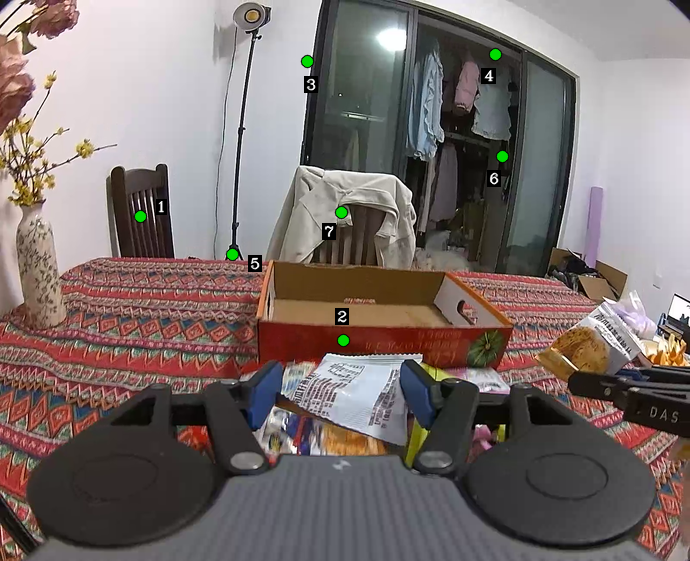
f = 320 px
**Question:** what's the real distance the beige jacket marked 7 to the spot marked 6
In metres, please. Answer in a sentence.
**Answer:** It comes to 3.26m.

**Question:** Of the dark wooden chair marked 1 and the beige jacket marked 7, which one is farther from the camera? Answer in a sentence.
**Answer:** The beige jacket is farther.

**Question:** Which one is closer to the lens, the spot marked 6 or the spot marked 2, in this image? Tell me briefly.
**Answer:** Should be the spot marked 2.

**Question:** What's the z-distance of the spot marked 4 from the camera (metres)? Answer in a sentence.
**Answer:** I'd say 2.11m.

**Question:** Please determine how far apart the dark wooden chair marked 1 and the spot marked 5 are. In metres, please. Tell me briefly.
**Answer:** approx 1.00m

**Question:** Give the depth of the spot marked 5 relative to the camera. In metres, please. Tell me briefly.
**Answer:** Close to 1.87m.

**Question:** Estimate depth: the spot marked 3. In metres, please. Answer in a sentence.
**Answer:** The camera is 1.66m from the spot marked 3.

